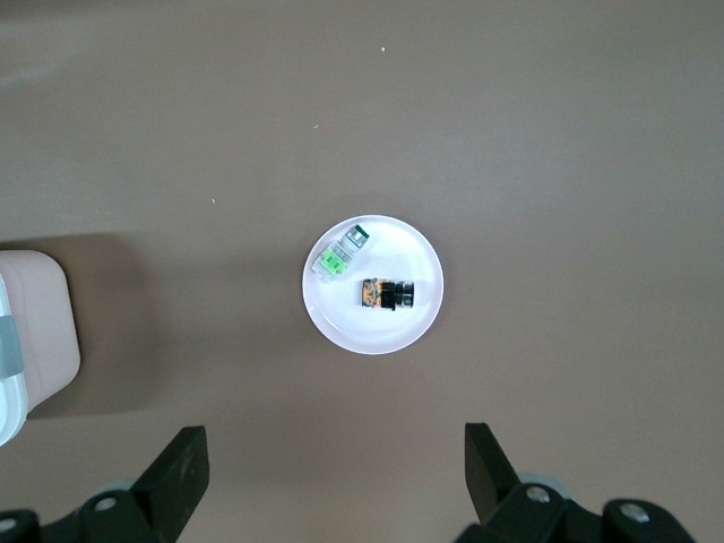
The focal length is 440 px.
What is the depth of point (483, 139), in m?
0.565
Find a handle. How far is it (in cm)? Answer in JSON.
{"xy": [9, 347], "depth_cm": 46.3}
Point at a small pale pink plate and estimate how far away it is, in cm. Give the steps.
Location: (373, 330)
Edge pixels: (302, 285), (444, 285)
Apparent span = 444 - 302 = 142 px
Actual span: about 18.7 cm
Depth = focal length * actual span / apparent span = 440 * 18.7 / 142 = 57.9 cm
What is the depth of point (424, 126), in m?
0.565
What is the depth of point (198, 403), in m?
0.624
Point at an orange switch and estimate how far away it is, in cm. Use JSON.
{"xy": [389, 293], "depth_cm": 56.8}
